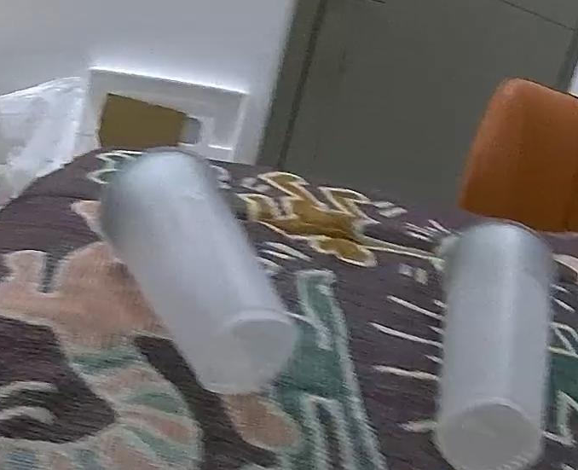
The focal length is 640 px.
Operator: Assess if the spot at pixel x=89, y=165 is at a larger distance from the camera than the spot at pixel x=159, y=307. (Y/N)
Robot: Y
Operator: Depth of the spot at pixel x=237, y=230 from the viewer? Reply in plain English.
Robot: The camera is 14.4 inches from the spot at pixel x=237, y=230.
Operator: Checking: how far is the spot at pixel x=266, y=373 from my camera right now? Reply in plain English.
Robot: 12.6 inches from the camera.
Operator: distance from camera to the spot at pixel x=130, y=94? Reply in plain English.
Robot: Its depth is about 68.7 inches.
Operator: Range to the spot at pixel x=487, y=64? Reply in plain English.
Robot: 71.6 inches.
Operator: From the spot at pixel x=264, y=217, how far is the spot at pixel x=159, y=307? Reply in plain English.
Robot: Somewhere around 8.2 inches.
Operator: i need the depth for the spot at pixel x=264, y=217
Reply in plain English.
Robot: It's 21.0 inches away.
